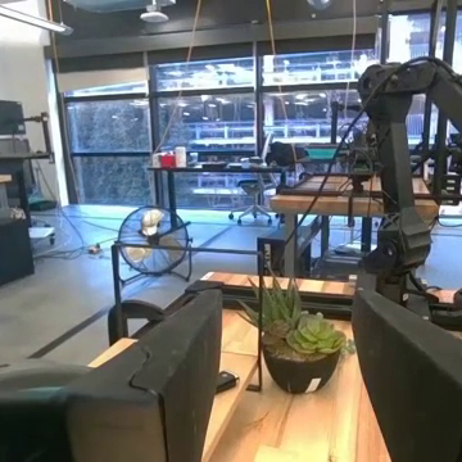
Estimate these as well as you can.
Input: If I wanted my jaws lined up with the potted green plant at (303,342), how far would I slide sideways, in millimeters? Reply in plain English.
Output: The left/right gap between the gripper fingers and the potted green plant at (303,342) measures 46 mm right.
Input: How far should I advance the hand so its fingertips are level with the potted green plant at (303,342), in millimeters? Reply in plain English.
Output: Along the gripper's pointing direction, the potted green plant at (303,342) lies ahead of the fingertips by 336 mm.
